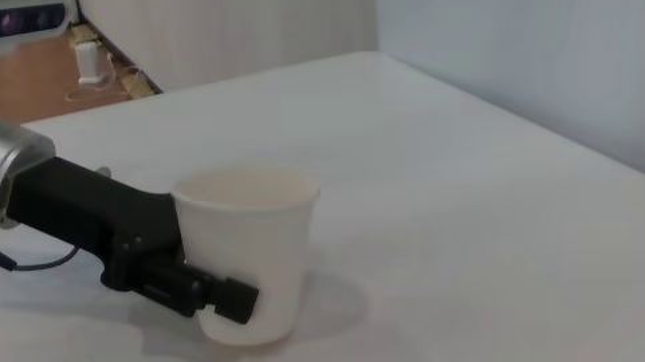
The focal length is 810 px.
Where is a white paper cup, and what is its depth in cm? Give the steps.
Location: (244, 216)
Opposite edges: (187, 256), (306, 256)
Size in pixels = 306 − 187 = 119 px
Physical size ≈ 6.2 cm
Distance = focal length × physical size / size in pixels = 810 × 6.2 / 119 = 42.2 cm
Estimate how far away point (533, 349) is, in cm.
42.6
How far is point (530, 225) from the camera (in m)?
0.543
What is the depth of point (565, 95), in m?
0.666
